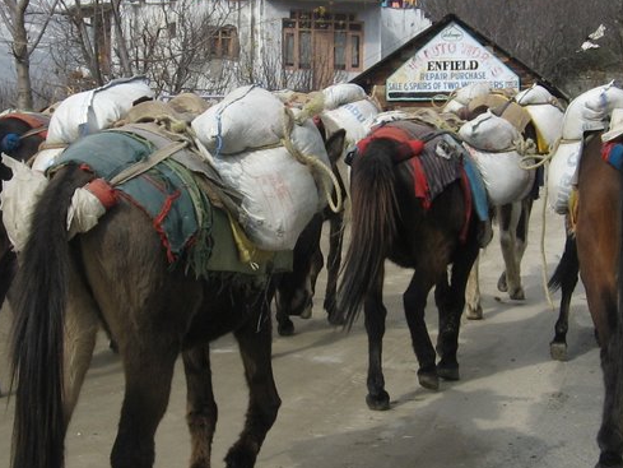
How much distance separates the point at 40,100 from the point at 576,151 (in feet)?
46.0

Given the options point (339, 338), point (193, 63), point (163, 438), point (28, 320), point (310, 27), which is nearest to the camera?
point (28, 320)

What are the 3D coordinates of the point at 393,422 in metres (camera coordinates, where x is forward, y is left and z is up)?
(6.54, -0.52, -1.21)

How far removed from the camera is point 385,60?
1911cm

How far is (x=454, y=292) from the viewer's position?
7.58 metres

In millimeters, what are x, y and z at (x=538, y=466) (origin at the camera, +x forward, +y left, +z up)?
(5686, -1253, -1283)

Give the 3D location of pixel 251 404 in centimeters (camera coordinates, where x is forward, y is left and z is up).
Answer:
(492, 30, -83)

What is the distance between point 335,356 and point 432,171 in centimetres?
199

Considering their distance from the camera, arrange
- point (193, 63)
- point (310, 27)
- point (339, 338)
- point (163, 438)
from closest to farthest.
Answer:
1. point (163, 438)
2. point (339, 338)
3. point (193, 63)
4. point (310, 27)

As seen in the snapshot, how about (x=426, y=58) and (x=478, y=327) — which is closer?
(x=478, y=327)

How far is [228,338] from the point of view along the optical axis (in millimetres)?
8857

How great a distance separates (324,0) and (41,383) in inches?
1442

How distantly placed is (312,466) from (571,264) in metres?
3.14

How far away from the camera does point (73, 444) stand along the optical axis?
5.96m

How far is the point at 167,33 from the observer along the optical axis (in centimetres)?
1716

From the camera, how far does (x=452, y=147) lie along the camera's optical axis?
7307 mm

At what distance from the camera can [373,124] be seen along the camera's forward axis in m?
8.13

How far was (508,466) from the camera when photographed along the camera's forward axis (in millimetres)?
5713

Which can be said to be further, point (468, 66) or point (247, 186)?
point (468, 66)

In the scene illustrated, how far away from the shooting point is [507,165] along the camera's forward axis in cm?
793

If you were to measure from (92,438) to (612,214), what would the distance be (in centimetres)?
330

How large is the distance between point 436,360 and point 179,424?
202cm
